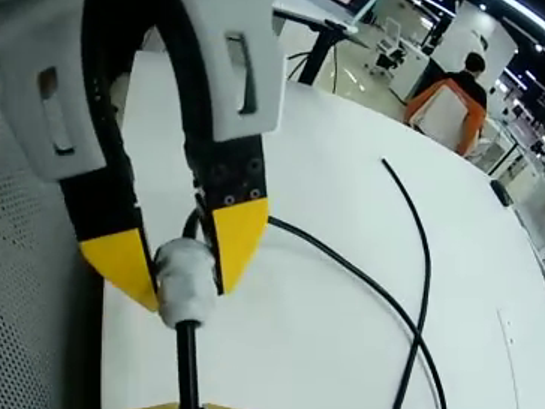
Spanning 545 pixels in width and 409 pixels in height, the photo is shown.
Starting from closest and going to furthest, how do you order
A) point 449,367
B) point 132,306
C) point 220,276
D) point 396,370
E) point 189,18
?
1. point 189,18
2. point 220,276
3. point 132,306
4. point 396,370
5. point 449,367

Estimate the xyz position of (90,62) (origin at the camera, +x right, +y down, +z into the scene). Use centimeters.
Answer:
(-4.4, -4.1, 6.8)

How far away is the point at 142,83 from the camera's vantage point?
36.8 centimetres

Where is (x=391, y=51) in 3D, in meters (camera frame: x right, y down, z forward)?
(1.947, -2.409, 4.288)

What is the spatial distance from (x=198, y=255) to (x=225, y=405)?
128mm

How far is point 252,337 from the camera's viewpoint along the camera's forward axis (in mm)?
210

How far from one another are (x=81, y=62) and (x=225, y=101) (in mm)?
40

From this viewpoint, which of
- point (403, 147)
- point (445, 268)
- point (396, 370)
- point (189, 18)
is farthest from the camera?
point (403, 147)

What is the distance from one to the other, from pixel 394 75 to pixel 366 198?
4.620 metres

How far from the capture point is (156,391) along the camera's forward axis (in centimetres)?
15.7

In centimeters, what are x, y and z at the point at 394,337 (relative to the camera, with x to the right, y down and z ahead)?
(12.4, 11.9, 27.1)

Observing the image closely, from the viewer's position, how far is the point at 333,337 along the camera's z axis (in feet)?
0.789

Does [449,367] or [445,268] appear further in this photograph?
[445,268]

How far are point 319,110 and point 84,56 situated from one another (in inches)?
18.90

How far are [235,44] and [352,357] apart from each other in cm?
24.2

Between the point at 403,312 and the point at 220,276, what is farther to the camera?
the point at 403,312

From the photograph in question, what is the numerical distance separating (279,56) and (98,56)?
0.165ft

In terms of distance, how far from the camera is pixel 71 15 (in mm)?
57

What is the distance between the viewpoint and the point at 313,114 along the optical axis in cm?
49.1

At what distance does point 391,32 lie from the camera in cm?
437.8

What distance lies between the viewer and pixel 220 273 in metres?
0.111

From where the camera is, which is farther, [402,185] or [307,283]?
[402,185]

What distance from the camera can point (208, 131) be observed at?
88 mm
